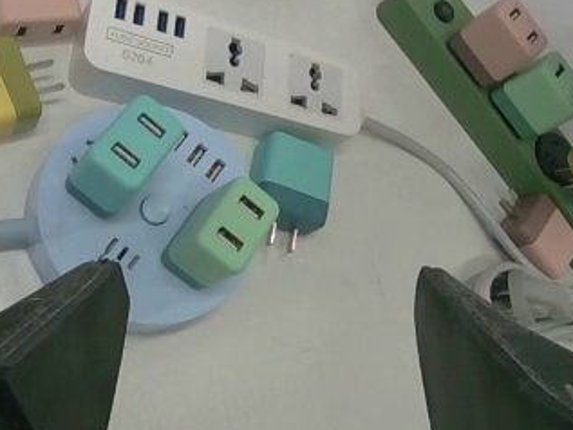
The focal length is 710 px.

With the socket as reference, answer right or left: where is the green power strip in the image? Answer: right
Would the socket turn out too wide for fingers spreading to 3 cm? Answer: yes
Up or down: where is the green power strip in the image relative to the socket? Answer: up
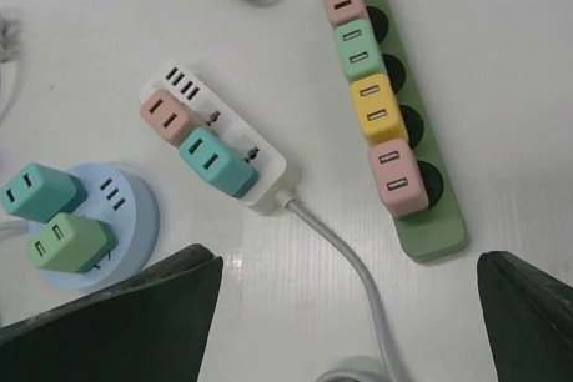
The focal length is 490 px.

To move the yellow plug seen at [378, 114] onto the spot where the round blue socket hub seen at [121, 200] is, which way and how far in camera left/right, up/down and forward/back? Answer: left by 20.6 cm / down by 5.5 cm / forward by 9.0 cm
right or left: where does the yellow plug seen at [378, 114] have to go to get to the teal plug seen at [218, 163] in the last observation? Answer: left
